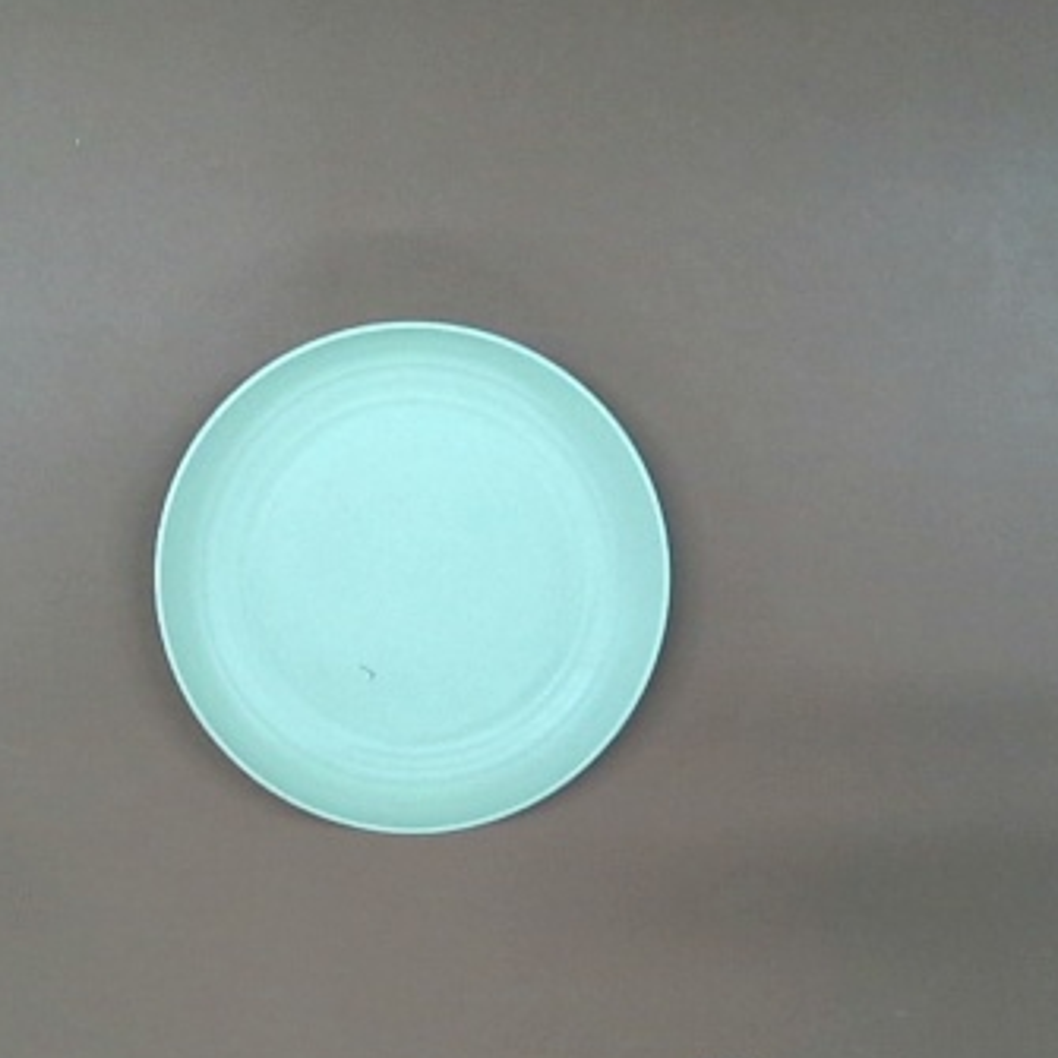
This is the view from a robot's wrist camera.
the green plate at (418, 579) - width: 22.6 cm
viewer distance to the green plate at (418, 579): 55.5 cm
